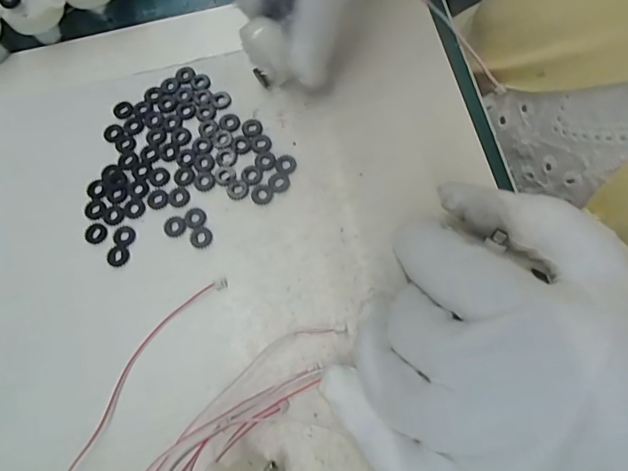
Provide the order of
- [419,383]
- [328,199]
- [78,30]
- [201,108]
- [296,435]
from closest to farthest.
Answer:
[419,383]
[296,435]
[328,199]
[201,108]
[78,30]

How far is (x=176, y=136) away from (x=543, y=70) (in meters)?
0.181

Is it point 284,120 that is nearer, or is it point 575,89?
point 575,89

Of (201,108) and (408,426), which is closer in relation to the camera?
(408,426)

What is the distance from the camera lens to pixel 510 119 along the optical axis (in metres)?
0.225

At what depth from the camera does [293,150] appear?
21.5 cm

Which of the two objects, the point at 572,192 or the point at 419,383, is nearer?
the point at 419,383

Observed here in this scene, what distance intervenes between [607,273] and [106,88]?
0.831 feet

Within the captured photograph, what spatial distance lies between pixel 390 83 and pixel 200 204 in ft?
0.389

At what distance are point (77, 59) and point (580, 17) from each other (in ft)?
0.842

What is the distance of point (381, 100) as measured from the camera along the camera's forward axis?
220 millimetres

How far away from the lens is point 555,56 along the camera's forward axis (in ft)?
0.611

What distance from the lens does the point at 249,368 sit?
0.183 meters

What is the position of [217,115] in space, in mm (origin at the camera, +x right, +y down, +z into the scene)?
(-51, -63, 222)

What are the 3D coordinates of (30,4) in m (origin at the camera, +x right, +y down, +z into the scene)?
(-0.152, -0.124, 0.226)

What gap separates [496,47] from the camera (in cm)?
21.9

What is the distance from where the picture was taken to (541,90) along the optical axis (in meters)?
0.200

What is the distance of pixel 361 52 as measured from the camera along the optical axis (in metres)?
0.231

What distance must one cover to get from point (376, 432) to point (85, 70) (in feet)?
0.797

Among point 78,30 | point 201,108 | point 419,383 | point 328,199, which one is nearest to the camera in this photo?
point 419,383

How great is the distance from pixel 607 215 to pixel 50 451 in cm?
28.6

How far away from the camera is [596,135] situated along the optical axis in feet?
0.597

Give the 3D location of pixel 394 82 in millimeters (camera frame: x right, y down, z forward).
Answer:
(43, -82, 225)
